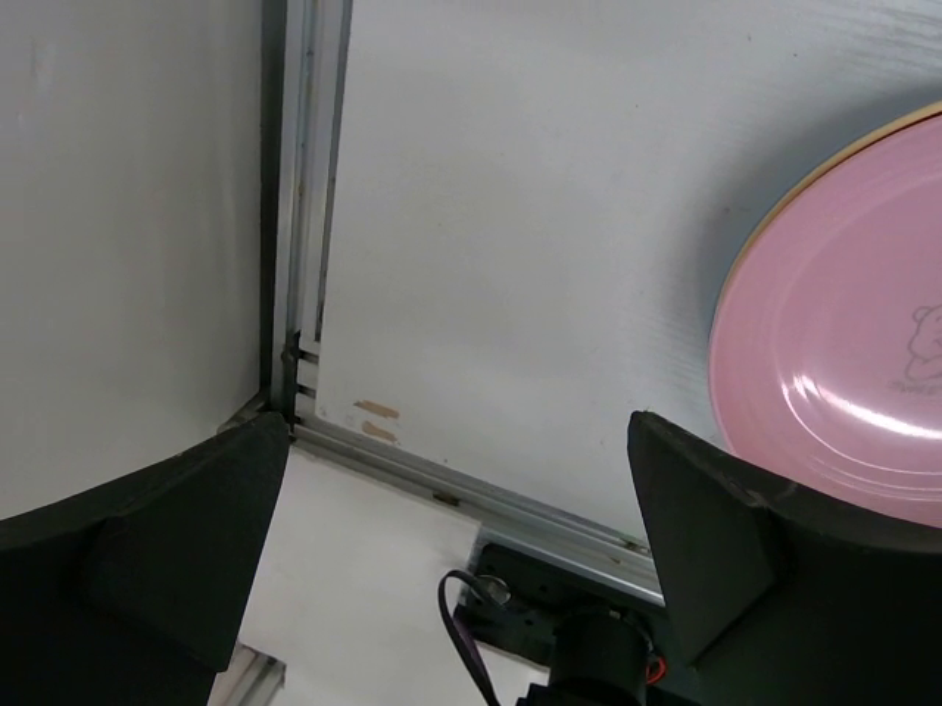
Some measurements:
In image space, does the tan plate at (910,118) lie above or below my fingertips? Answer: above
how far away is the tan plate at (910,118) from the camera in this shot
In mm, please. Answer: about 206 mm
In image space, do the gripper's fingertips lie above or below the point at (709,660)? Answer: above
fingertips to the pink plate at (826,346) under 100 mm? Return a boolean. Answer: false
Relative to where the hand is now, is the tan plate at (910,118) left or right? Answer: right
